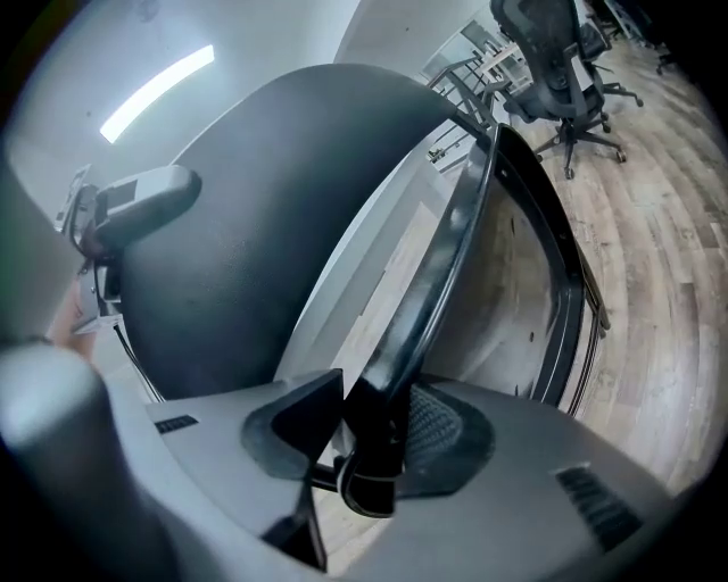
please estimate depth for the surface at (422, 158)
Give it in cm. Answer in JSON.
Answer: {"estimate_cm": 21.8}
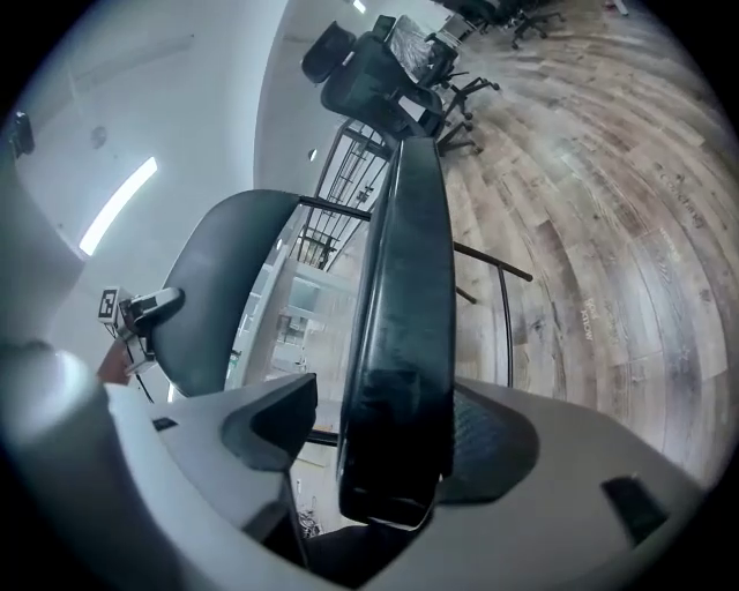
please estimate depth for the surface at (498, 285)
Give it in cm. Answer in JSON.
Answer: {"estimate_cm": 60.4}
